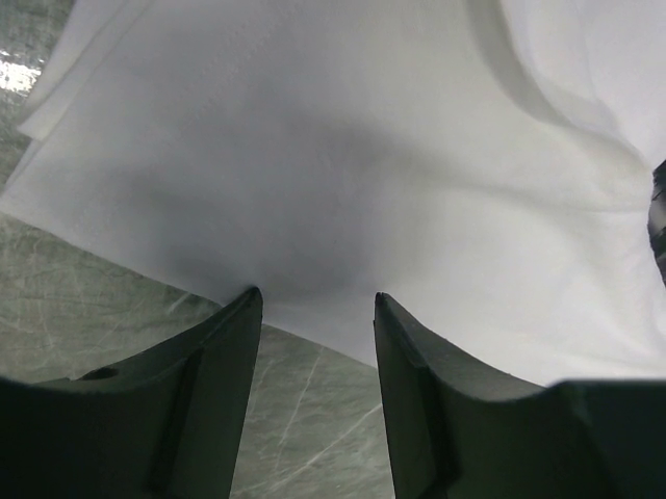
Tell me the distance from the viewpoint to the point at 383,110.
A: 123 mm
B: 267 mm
A
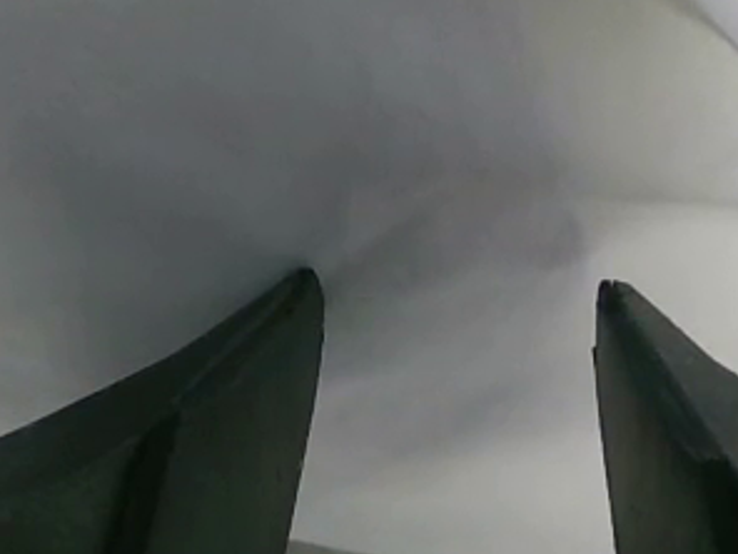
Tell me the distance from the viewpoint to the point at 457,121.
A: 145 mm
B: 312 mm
A
